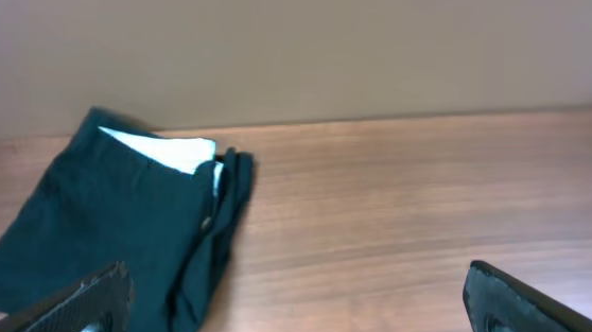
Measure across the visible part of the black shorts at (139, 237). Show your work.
True size ≈ 26.0 cm
Edges: (24, 204), (228, 263)
Size in pixels = sqrt((228 - 24)^2 + (263 - 204)^2) = 212 px
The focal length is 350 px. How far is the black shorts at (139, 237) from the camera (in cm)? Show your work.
Distance = focal length * true size / size in pixels = 350 * 26.0 / 212 = 42.9 cm
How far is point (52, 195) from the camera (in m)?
0.430
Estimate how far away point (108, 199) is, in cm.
44.3
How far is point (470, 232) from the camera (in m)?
0.458
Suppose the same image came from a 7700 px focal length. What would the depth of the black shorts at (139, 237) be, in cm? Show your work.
Distance = focal length * true size / size in pixels = 7700 * 26.0 / 212 = 944.3 cm
